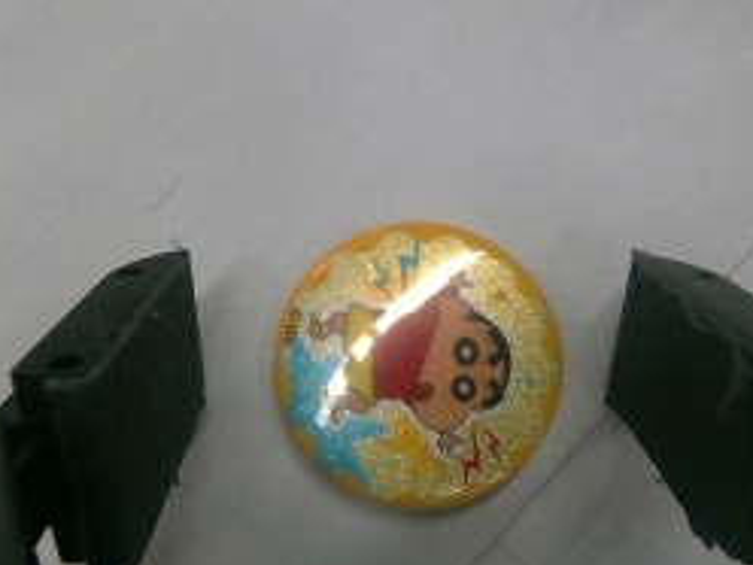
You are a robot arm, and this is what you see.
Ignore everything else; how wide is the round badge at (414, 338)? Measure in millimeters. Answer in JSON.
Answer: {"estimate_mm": 43}
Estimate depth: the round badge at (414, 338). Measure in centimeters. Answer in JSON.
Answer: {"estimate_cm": 9.9}
